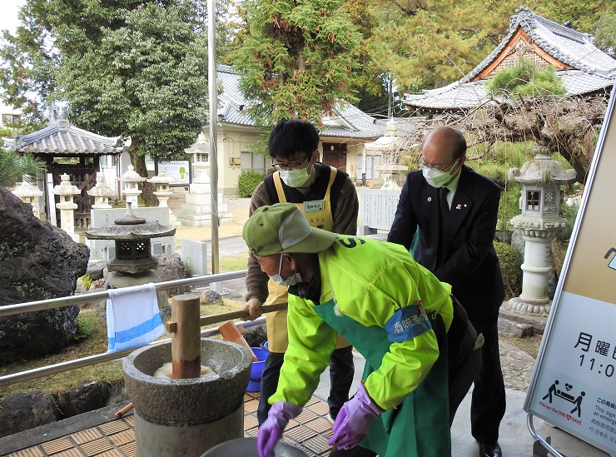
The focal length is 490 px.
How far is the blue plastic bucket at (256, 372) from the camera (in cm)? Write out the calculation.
Opposite edges: (260, 347), (254, 392)
Actual span ≈ 35.8 cm
Span in the image = √((260 - 254)² + (392 - 347)²) = 45 px
Distance from the camera = focal length · actual span / span in the image = 490 · 35.8 / 45 = 389.8 cm
